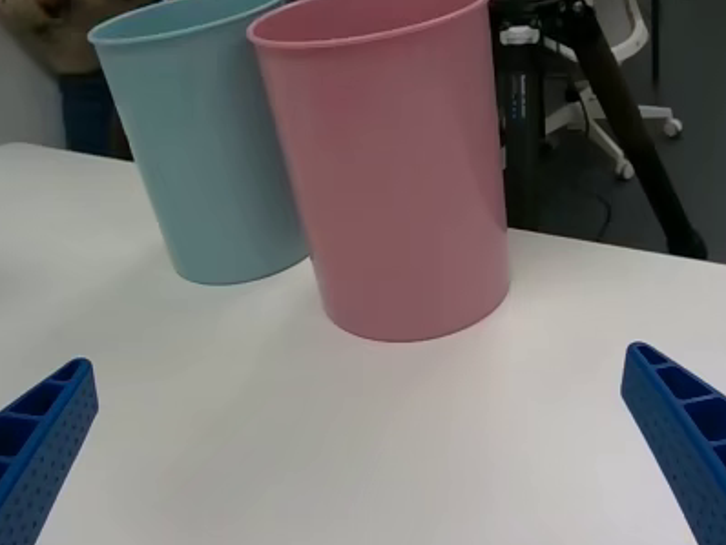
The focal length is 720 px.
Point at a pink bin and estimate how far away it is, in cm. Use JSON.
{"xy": [389, 133], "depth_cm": 43.1}
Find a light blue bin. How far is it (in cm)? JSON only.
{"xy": [190, 97], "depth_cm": 53.6}
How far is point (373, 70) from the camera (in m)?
0.41
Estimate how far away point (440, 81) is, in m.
0.42
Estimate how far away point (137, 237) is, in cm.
72.0
